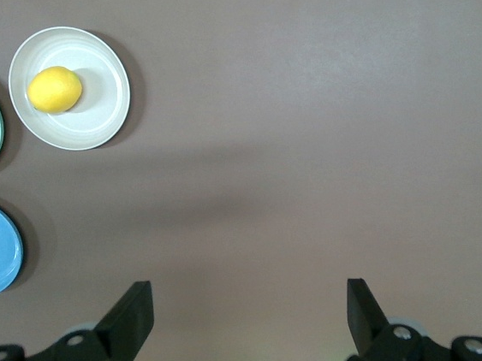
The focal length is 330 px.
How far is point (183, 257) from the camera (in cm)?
61.4
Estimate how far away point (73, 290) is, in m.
0.631
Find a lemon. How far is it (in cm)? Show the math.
Position in the image: (54, 90)
Edges: (36, 108), (73, 72)
Apparent span = √((73 - 36)² + (108 - 72)²) = 52 px
Actual span ≈ 7.8 cm
Distance from the camera = focal length × actual span / apparent span = 330 × 7.8 / 52 = 49.5 cm
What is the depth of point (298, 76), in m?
0.552
